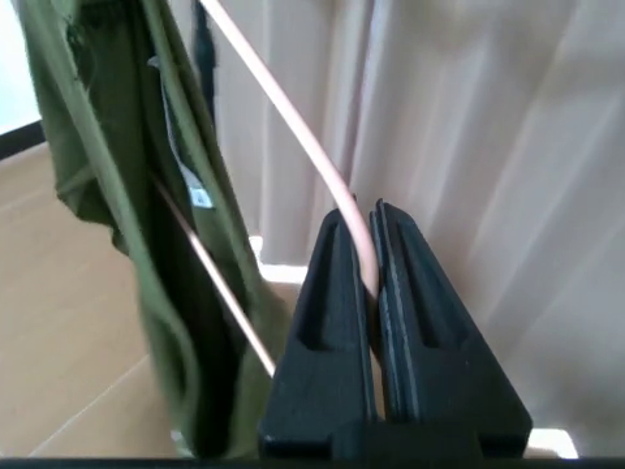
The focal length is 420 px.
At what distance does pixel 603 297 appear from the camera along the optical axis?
713mm

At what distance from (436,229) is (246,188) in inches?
20.95

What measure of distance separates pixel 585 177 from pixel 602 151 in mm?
49

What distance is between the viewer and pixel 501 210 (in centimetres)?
71.9

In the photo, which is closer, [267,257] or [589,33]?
[589,33]

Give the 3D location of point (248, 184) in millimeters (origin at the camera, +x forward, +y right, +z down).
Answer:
(1117, -167, -131)

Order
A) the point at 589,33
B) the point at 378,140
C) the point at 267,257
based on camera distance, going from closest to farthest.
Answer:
the point at 589,33
the point at 378,140
the point at 267,257

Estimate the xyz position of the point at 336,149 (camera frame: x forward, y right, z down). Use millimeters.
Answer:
(857, 49, -172)

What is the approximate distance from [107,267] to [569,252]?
1.220m

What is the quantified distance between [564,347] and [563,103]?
0.528 metres

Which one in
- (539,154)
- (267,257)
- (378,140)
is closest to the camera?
(539,154)

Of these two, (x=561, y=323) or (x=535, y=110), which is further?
(x=561, y=323)

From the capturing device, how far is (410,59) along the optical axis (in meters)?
0.631

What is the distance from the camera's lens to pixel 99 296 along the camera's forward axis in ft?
4.077

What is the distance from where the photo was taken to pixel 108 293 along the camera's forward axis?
49.18 inches

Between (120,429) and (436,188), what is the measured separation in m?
0.907

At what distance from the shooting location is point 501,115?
61.0 centimetres

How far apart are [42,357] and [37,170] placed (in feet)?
2.511

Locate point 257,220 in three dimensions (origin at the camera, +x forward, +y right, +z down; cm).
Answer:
(121.4, -15.6, -3.9)

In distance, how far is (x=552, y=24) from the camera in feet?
1.656

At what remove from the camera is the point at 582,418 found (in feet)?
3.066

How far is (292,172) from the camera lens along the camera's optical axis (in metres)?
0.960
